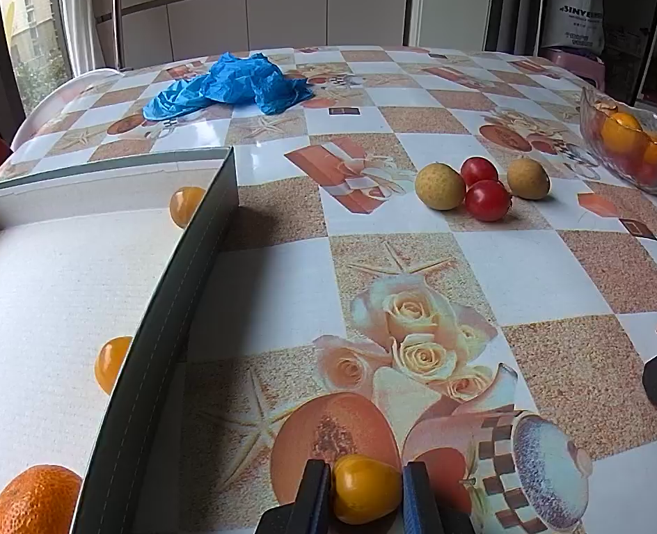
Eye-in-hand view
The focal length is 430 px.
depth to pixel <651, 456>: 11 cm
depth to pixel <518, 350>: 16 cm
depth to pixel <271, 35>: 145 cm
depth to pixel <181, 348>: 16 cm
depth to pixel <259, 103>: 36 cm
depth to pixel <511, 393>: 14 cm
